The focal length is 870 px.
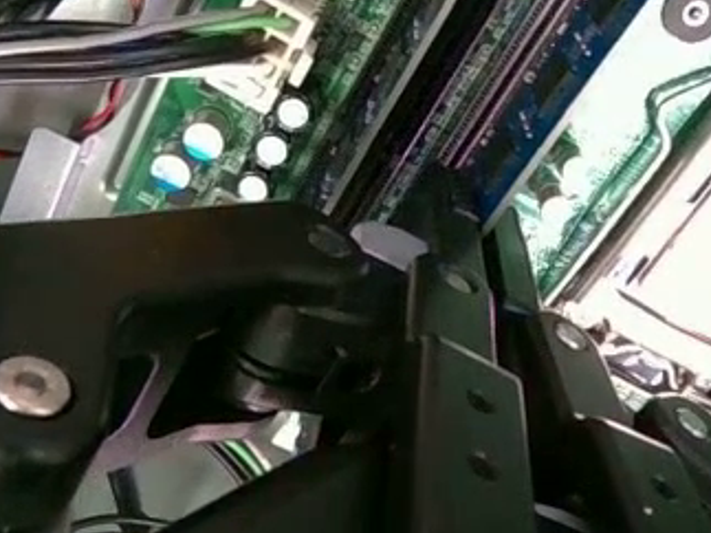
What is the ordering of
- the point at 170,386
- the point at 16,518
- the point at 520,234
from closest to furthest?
the point at 16,518 → the point at 170,386 → the point at 520,234

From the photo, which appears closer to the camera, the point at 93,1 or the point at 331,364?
the point at 331,364

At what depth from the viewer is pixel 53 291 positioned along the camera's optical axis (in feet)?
0.272

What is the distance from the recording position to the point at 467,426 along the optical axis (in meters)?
0.089

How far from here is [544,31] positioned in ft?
0.519

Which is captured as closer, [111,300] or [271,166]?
[111,300]

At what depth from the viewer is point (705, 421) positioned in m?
0.121

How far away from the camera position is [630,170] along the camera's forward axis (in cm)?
17.4

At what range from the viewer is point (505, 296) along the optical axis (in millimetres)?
135

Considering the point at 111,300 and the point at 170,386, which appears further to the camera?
the point at 170,386

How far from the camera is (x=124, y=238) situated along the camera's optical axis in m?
0.095

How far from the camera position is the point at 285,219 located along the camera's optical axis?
113 mm

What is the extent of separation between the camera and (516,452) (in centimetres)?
8.9

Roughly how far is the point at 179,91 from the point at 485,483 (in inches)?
4.63

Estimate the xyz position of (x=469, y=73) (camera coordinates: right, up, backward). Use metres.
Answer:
(0.021, 0.036, -0.163)

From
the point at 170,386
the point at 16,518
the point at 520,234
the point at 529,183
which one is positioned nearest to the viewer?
the point at 16,518

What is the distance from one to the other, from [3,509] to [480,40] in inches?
4.74

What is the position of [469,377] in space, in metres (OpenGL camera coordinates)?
(0.013, -0.012, -0.097)

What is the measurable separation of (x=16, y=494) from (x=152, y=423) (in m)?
0.038

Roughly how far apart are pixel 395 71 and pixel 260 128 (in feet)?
0.102

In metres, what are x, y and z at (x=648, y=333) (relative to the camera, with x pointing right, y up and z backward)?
(0.064, -0.015, -0.189)

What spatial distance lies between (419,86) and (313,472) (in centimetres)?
9.5
